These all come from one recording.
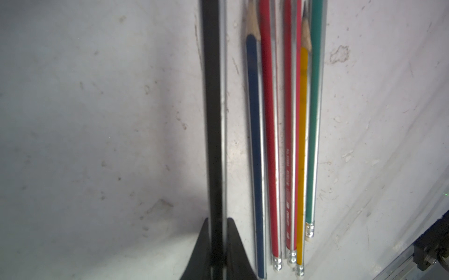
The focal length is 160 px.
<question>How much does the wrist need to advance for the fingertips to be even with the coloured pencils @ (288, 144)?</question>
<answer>21 mm or so.</answer>
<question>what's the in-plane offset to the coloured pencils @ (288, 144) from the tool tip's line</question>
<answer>Roughly 41 mm to the right and 42 mm up.</answer>
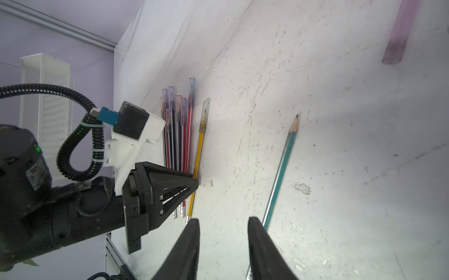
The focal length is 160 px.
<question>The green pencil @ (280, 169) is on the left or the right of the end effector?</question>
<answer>Pretty sure it's right.</answer>
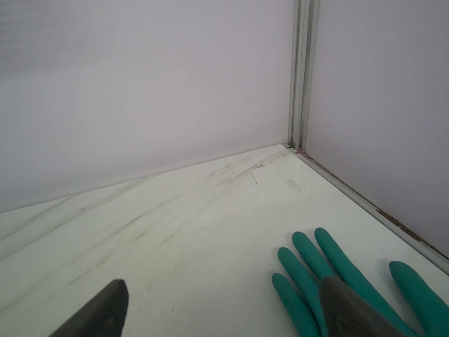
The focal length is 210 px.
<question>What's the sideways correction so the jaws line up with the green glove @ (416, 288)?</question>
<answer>For the green glove @ (416, 288): 162 mm to the right.</answer>
